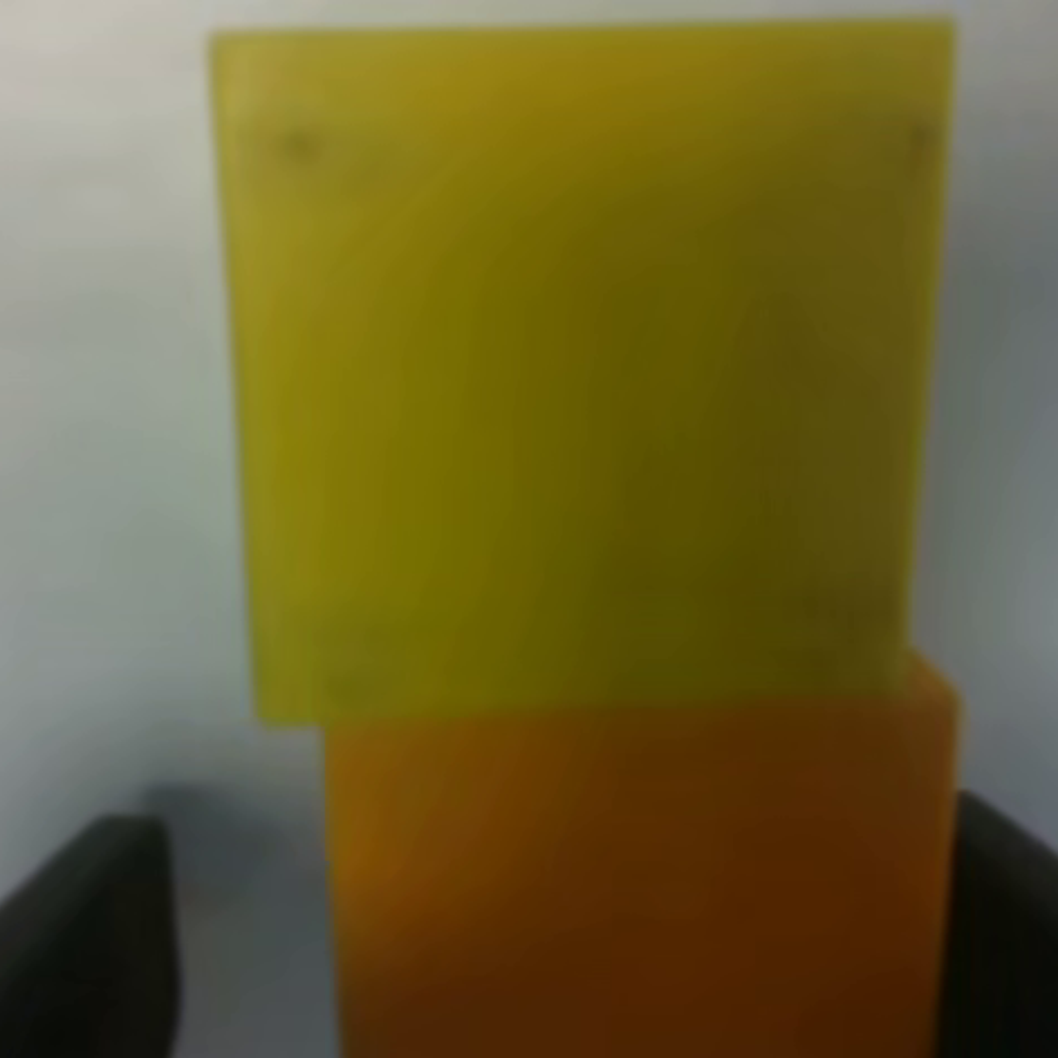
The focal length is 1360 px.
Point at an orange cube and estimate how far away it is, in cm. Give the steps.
Location: (637, 886)
Edges: (330, 866), (949, 866)
Span in the image = 949 - 330 = 619 px
Physical span ~ 4.2 cm
Distance = focal length * physical span / span in the image = 1360 * 4.2 / 619 = 9.2 cm
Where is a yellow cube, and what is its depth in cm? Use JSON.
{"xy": [581, 357], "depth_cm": 7.9}
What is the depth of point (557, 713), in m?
0.086
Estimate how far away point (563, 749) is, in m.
0.087
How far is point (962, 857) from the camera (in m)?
0.103
